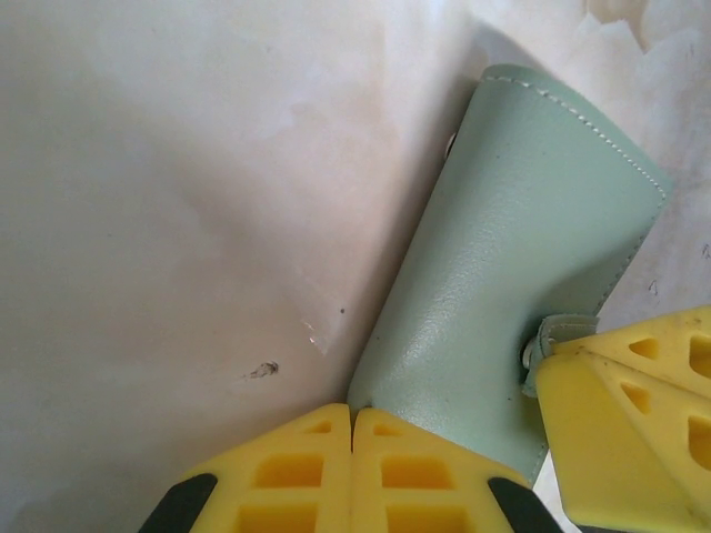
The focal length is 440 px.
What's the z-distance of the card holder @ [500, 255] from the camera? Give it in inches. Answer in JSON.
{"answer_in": 3.6}
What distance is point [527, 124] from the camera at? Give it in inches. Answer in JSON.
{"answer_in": 3.3}
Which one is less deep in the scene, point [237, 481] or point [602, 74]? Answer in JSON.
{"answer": "point [237, 481]"}
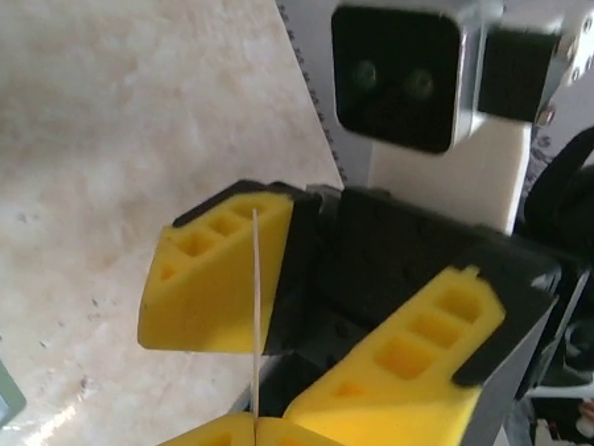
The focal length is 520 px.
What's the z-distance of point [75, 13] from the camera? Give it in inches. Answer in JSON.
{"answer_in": 14.8}
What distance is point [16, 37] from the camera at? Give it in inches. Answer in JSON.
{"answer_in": 12.9}
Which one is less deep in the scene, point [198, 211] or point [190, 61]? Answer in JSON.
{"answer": "point [198, 211]"}
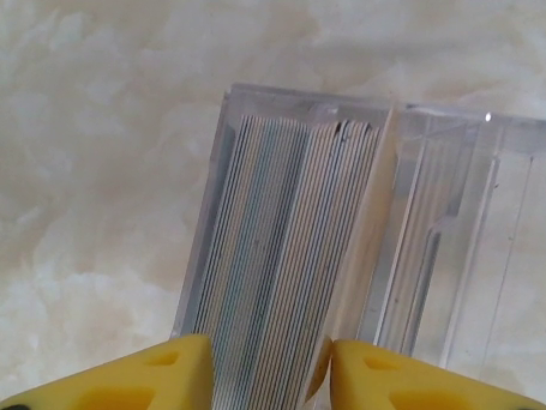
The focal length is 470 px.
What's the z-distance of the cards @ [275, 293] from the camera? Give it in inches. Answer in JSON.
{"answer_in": 4.2}
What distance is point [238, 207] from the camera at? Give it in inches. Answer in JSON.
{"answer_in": 4.5}
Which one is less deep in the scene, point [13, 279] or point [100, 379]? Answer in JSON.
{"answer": "point [100, 379]"}
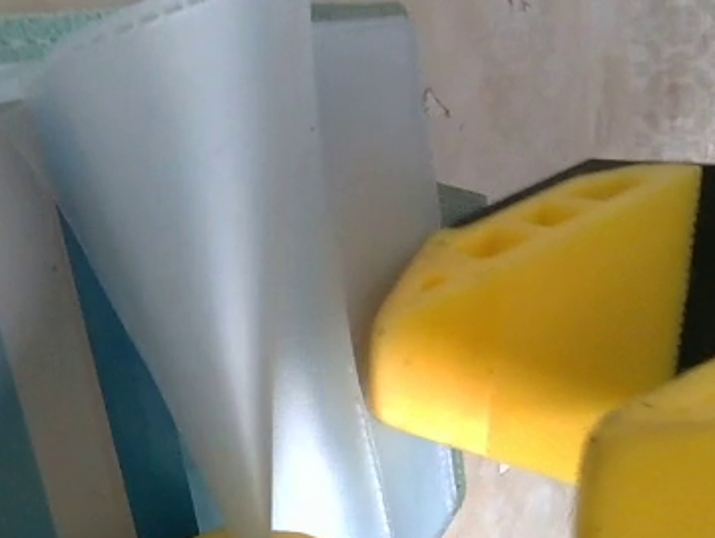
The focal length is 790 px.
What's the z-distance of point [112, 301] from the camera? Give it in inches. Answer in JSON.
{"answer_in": 3.0}
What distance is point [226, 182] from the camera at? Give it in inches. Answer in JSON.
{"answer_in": 2.9}
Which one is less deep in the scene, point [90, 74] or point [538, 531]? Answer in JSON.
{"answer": "point [90, 74]"}
